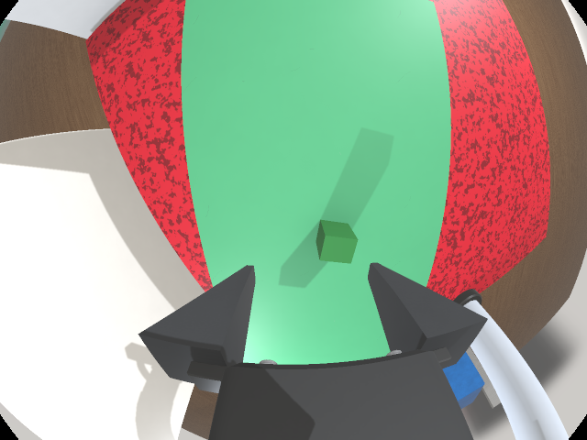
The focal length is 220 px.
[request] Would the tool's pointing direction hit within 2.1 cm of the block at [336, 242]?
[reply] no
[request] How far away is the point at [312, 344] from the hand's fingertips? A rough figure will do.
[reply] The point at [312, 344] sits 30 cm from the gripper's fingertips.
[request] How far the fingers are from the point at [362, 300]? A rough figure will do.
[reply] Distance from the claw tips to the point at [362, 300] is estimated at 24 cm.
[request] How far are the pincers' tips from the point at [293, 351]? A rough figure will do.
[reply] The gap from the gripper tips to the point at [293, 351] is around 32 cm.
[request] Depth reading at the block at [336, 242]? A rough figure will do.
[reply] The depth of the block at [336, 242] is 22 cm.
